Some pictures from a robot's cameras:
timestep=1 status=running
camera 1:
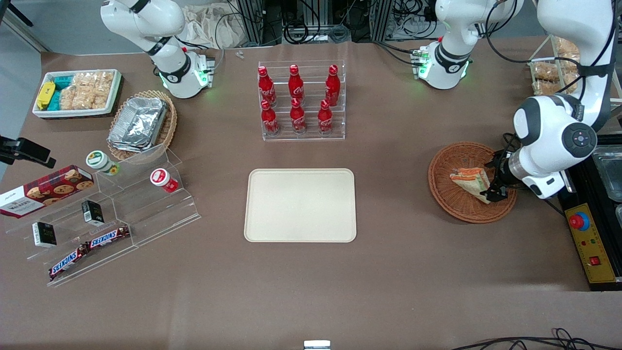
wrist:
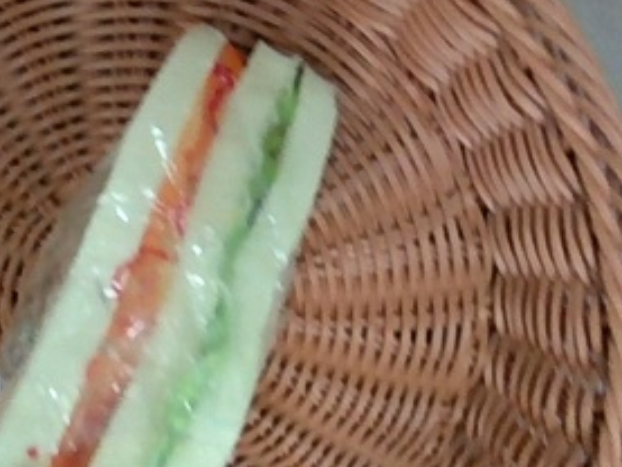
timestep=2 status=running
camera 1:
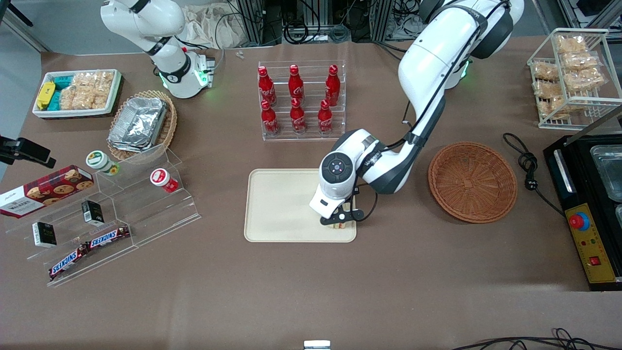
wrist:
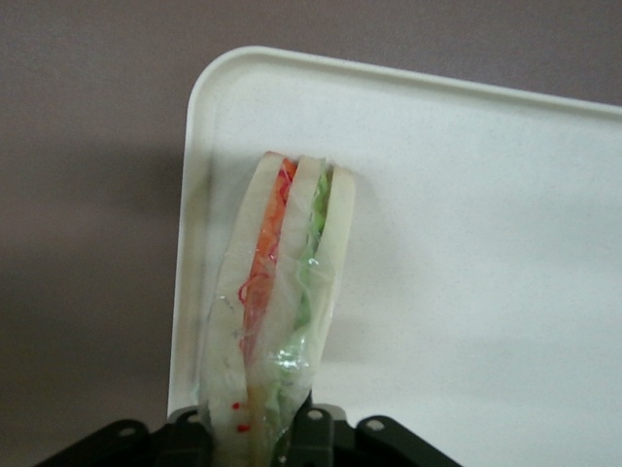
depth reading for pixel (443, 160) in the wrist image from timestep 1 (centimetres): 26.0
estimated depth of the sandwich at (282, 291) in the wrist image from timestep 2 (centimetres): 12.5
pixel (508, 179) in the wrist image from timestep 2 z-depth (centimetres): 20.1
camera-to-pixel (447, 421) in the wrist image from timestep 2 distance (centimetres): 23.8
